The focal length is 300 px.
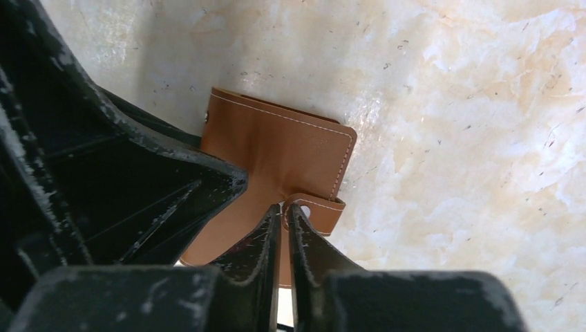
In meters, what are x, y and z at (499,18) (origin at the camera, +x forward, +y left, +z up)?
(0.155, -0.109, 0.079)

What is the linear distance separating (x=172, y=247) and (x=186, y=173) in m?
0.032

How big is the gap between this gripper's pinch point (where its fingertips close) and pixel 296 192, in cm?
1.7

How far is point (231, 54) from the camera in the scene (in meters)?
0.156

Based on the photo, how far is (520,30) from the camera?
0.157m

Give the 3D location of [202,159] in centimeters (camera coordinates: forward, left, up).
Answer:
(11.1, 3.4, 0.3)

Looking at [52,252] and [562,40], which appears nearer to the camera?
[52,252]

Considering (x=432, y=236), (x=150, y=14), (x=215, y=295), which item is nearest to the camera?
(x=215, y=295)

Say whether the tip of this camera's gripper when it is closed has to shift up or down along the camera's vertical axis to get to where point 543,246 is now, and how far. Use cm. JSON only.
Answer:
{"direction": "down", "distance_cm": 3.3}

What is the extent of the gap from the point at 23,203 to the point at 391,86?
6.27 inches

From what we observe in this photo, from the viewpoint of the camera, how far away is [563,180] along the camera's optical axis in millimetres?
185

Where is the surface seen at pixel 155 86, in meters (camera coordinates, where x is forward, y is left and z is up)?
(0.159, 0.074, 0.044)

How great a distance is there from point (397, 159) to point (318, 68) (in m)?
0.070

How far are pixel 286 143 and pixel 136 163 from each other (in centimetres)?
8.1

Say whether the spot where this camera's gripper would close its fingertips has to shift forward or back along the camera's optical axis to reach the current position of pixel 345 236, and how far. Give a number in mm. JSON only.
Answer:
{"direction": "forward", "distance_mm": 42}

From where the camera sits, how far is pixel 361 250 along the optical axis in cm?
19.5

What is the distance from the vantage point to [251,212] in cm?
16.7

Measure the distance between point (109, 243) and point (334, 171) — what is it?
0.350 feet

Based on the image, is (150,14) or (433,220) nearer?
(150,14)

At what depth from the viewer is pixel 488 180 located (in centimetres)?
18.3

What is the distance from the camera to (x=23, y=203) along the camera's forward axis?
0.198 feet

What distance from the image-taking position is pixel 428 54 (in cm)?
15.9

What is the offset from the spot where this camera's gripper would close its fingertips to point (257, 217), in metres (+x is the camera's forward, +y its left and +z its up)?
(0.019, 0.016, -0.007)

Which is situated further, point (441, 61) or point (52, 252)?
point (441, 61)

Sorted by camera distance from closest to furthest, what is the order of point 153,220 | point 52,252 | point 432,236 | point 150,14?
point 52,252
point 153,220
point 150,14
point 432,236

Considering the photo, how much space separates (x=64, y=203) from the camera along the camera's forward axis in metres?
0.064

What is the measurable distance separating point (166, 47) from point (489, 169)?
19.8 cm
